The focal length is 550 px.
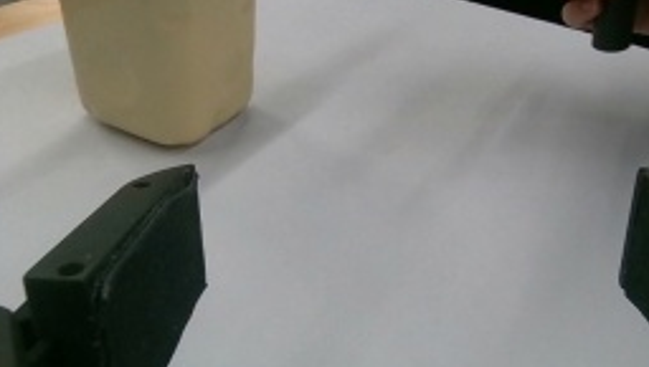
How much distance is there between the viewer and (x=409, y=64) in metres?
0.44

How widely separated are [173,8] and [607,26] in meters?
0.26

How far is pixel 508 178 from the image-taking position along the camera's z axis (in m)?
0.33

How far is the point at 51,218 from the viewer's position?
27.3 centimetres

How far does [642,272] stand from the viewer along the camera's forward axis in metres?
0.09

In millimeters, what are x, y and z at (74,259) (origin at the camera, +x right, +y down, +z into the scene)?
(-31, 9, 70)

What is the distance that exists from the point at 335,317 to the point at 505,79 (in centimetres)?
28.3

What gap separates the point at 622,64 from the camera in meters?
0.48

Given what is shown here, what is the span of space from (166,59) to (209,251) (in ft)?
0.33

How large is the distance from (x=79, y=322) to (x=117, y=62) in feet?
0.83

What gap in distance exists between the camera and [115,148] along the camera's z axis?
0.32 metres

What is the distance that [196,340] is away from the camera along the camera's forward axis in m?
0.22

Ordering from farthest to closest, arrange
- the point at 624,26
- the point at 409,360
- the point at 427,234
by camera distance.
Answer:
the point at 624,26
the point at 427,234
the point at 409,360

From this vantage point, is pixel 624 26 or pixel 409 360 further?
pixel 624 26

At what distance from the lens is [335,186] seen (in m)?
0.31

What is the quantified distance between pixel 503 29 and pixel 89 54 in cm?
38.2

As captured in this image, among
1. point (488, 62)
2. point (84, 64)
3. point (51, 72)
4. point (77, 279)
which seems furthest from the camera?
point (488, 62)

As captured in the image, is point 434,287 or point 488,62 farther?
point 488,62

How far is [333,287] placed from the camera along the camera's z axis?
25.3 centimetres

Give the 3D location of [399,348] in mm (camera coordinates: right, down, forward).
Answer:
(32, 69, 229)

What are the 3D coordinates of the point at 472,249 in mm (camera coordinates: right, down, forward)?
(77, 34, 280)

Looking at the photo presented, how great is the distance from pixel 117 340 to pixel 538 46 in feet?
1.65
